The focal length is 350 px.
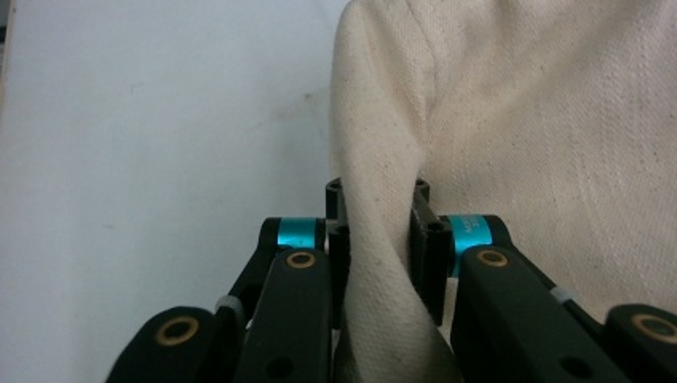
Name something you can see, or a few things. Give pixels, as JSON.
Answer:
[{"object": "cream fabric", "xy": [384, 240]}]

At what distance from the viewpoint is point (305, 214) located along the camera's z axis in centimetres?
14.6

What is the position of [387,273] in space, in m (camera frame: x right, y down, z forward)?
(0.011, 0.018, 0.076)

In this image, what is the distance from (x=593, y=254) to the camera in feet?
0.40

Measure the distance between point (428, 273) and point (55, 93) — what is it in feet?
0.65

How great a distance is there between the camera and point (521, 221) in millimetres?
133

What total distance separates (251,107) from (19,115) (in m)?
0.11

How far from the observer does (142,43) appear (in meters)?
0.19

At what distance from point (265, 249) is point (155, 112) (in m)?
0.12

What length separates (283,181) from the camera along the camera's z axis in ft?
0.50

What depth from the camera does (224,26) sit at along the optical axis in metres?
0.20

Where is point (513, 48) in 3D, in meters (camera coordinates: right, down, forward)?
(0.082, -0.066, 0.161)

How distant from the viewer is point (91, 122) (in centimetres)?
16.4

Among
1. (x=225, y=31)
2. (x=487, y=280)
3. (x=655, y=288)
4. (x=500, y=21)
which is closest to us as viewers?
(x=487, y=280)

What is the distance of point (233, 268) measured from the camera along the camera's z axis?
0.13m

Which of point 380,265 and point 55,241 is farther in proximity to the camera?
point 55,241

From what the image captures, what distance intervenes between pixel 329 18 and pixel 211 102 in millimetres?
89

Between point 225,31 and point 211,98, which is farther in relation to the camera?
point 225,31
